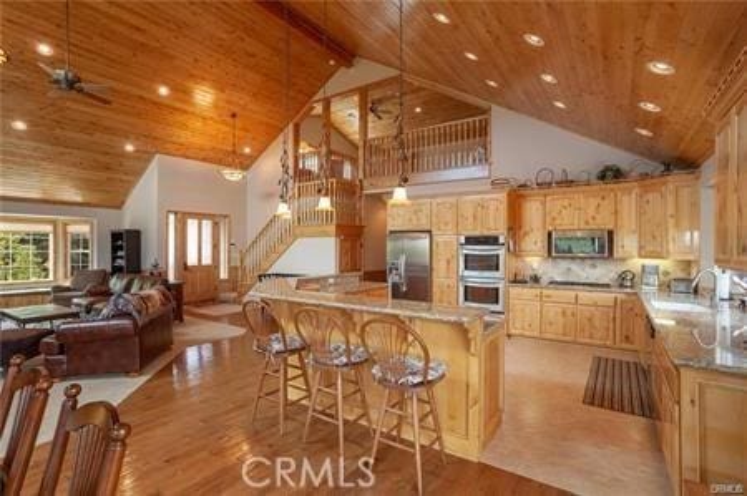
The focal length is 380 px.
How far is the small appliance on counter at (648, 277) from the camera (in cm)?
568.0
